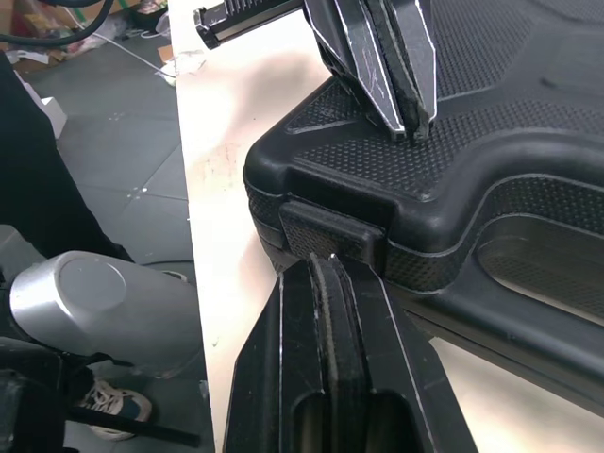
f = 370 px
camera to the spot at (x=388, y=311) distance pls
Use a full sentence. In camera coordinates, the spot at (x=388, y=311) has a depth of 68 mm.
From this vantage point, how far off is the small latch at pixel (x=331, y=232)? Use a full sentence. The photo places the small latch at pixel (x=331, y=232) at a depth of 103 mm.
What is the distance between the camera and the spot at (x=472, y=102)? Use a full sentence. From the lens, the spot at (x=472, y=102) is about 106 mm away.
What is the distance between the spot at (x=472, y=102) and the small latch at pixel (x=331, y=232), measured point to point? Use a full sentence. The vector from the spot at (x=472, y=102) to the small latch at pixel (x=331, y=232) has a length of 56 mm.
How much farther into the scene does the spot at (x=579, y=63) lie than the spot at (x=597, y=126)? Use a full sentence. The distance from the camera to the spot at (x=579, y=63) exceeds that to the spot at (x=597, y=126) by 24 mm.
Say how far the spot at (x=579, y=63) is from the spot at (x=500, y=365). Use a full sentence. The estimated distance from the spot at (x=500, y=365) to the spot at (x=579, y=63) is 96 mm.
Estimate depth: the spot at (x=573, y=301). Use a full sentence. Relative to the camera, the spot at (x=573, y=301) sits at a depth of 115 mm.
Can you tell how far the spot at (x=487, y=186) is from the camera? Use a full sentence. The camera's distance to the spot at (x=487, y=186) comes out to 95 mm.
